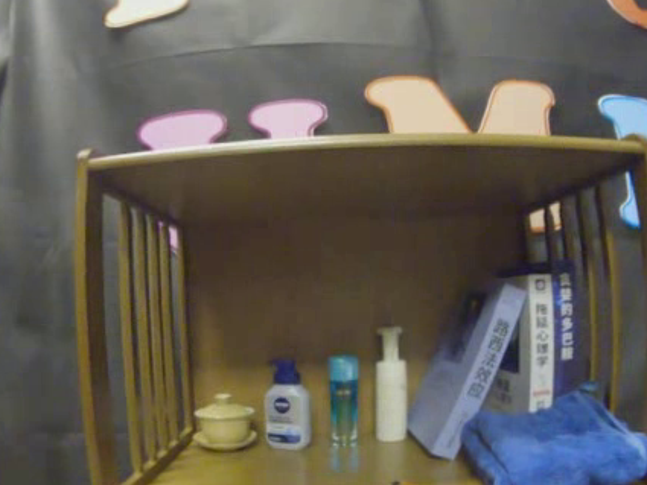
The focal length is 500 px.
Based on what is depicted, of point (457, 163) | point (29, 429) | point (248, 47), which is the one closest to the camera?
point (457, 163)

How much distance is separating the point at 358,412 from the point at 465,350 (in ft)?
0.691

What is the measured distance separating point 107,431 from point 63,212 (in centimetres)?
48.4

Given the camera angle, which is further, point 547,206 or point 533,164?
point 547,206

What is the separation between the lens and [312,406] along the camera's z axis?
0.717m

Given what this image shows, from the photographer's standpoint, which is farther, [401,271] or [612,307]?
[401,271]

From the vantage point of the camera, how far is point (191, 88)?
2.634ft

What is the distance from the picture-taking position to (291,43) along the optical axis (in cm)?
82.6

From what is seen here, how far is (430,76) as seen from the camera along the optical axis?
83.2cm

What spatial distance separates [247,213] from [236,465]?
383mm

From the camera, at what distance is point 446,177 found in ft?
1.775

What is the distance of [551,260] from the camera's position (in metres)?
0.598

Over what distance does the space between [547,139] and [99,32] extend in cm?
80.9

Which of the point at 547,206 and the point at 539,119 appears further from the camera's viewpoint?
the point at 539,119

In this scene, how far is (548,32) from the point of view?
875mm

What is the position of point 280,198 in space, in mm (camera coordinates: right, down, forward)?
(-50, -62, 602)

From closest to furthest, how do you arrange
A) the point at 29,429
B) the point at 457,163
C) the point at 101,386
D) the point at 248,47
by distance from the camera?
1. the point at 101,386
2. the point at 457,163
3. the point at 29,429
4. the point at 248,47

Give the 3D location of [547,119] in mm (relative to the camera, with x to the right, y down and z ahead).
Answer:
(419, -272, 839)

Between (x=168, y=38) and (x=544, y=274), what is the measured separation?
0.763 m

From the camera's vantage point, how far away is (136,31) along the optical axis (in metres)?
0.817

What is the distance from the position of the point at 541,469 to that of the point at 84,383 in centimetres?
42.3

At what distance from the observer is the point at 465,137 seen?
42.9cm

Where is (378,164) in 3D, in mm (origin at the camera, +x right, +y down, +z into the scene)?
(55, -89, 487)
